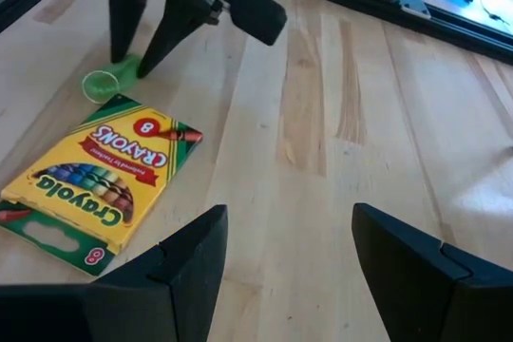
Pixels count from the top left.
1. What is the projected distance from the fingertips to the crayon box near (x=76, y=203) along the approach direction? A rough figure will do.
6 centimetres
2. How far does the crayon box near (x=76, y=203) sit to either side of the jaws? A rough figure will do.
left by 12 centimetres
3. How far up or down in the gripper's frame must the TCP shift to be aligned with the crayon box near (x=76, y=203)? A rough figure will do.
down by 2 centimetres
